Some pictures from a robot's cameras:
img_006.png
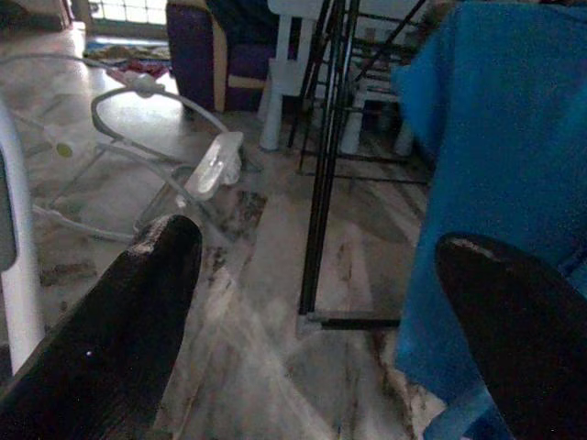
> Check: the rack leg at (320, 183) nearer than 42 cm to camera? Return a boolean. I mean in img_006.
False
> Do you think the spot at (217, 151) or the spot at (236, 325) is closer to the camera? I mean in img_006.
Pretty sure it's the spot at (236, 325).
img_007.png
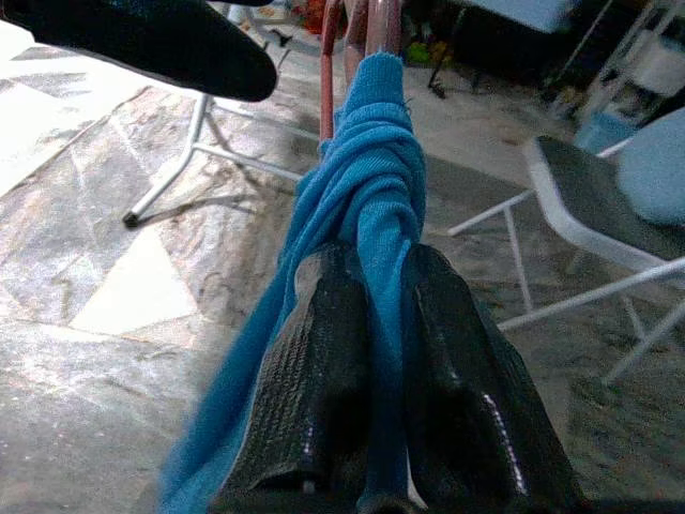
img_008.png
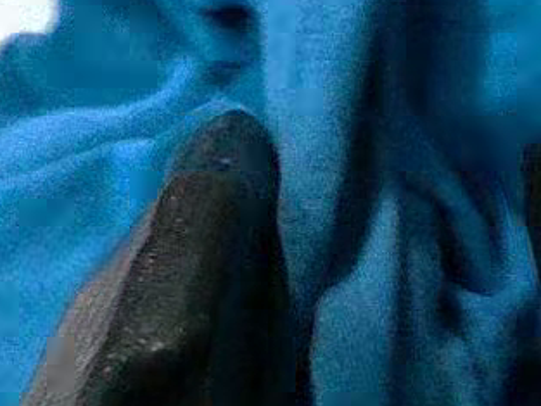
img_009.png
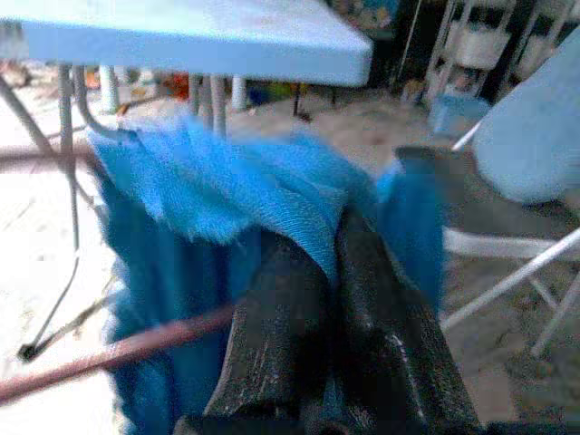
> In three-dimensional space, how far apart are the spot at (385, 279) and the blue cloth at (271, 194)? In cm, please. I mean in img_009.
roughly 2.8 cm
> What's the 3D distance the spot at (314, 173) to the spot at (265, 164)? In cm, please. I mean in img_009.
It comes to 1.2 cm.
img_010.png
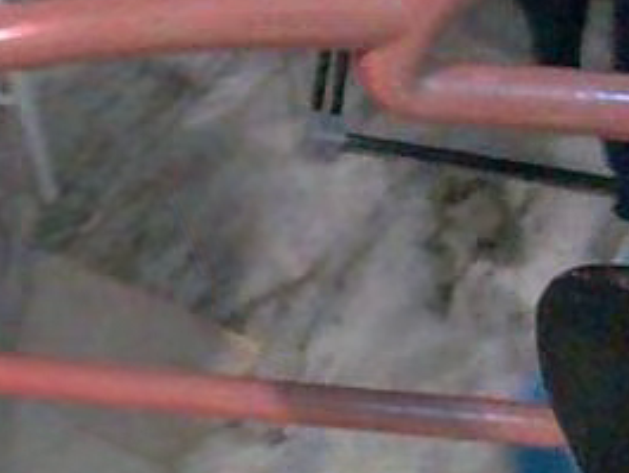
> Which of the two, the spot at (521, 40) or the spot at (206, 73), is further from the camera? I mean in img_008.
I'd go with the spot at (206, 73).
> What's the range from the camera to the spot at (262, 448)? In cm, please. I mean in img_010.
About 98.2 cm.
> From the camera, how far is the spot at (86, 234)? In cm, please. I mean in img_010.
I'd estimate 123.4 cm.
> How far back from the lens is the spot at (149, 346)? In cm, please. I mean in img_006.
I'd estimate 6.8 cm.
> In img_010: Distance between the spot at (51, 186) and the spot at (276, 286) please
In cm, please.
Approximately 33.9 cm.
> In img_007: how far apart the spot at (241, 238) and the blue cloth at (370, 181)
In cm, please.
Around 101.4 cm.
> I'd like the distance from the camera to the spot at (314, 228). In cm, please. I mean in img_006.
It's 75.3 cm away.
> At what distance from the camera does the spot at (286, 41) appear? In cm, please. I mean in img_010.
Roughly 12.7 cm.
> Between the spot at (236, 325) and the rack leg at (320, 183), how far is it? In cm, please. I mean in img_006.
It comes to 37.9 cm.
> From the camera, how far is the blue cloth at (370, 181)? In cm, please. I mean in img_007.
9.3 cm.
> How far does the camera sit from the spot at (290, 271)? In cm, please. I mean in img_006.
It's about 98.9 cm away.
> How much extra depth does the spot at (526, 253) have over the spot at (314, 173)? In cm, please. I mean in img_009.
61.5 cm behind.
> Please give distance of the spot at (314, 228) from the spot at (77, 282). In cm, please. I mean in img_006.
About 55.9 cm, straight-line.
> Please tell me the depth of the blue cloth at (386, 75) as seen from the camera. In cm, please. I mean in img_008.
The camera is 9.3 cm from the blue cloth at (386, 75).
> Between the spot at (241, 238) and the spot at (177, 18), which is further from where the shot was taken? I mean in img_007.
The spot at (241, 238) is the farther one.
